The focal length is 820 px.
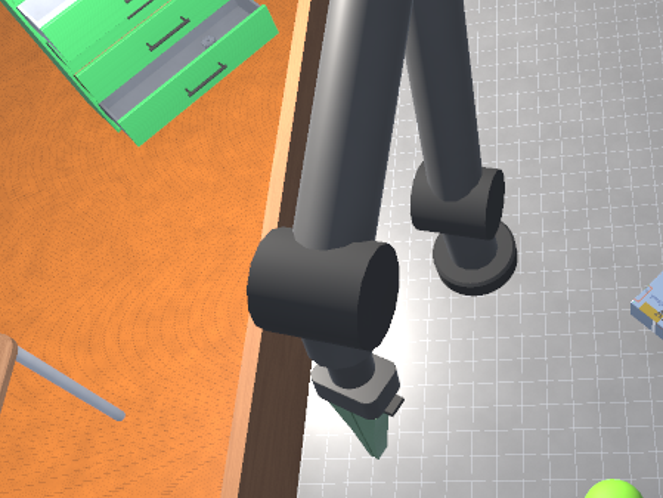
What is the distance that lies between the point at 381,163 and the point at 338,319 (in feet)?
0.45

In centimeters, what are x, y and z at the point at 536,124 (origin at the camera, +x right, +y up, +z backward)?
(31.8, 19.3, -124.5)

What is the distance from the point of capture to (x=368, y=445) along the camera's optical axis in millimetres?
866

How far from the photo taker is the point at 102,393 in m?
2.21

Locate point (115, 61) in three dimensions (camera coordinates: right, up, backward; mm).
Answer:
(-623, 548, -2525)

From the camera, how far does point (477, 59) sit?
1.35 m

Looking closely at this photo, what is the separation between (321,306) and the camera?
0.65 metres

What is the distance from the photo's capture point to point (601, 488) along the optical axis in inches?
35.08

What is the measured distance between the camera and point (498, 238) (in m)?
1.12

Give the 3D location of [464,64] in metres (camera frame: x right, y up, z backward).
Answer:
(0.141, 0.195, -0.860)

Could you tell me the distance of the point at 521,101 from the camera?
1276 millimetres

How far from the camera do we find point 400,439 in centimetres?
105.9

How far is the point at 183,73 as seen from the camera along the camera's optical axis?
8.404ft
